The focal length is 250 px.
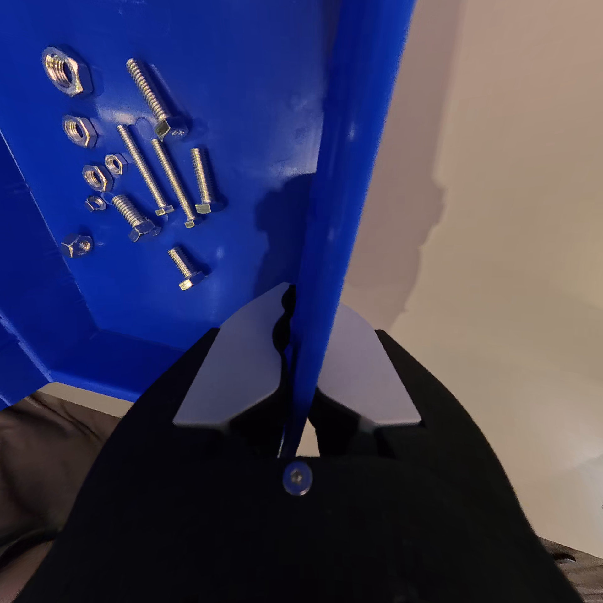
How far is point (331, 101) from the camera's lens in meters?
0.106

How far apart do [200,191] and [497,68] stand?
5.49 inches

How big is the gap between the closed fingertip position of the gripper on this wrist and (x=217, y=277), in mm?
65

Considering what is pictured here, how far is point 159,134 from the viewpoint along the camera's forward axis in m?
0.124

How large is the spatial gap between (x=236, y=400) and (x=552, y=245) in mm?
166

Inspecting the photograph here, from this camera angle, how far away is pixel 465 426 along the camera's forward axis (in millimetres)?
63

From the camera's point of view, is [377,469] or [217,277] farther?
[217,277]

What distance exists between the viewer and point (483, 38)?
0.092 meters

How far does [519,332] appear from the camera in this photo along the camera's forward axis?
0.528 feet

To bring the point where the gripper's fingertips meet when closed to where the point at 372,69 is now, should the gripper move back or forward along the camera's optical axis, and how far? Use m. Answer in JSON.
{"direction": "back", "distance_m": 0.107}

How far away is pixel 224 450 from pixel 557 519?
20.04 inches

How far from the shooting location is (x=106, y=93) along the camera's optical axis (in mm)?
124

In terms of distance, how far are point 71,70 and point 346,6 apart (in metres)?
0.126

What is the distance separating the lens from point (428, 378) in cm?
7.6

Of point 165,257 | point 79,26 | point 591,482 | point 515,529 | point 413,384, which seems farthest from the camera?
point 591,482

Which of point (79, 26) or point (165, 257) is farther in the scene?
point (165, 257)

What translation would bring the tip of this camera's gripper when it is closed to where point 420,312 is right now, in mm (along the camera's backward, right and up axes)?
(-21, 79, -13)

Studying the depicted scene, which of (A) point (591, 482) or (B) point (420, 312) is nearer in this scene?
(B) point (420, 312)

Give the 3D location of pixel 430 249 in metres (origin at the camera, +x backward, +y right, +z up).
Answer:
(-0.142, 0.072, 0.029)

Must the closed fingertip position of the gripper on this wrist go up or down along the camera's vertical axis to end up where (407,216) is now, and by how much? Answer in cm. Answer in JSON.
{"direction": "up", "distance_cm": 3.8}

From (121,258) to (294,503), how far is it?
0.648ft

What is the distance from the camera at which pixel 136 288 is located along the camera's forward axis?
194 millimetres

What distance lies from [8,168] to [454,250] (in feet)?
0.867

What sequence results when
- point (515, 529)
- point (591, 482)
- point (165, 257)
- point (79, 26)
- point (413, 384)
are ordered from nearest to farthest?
1. point (515, 529)
2. point (413, 384)
3. point (79, 26)
4. point (165, 257)
5. point (591, 482)

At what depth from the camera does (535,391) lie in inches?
7.36

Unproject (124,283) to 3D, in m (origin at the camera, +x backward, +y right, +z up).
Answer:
(-0.194, -0.136, 0.014)

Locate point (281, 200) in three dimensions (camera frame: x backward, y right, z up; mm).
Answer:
(-138, -11, 55)
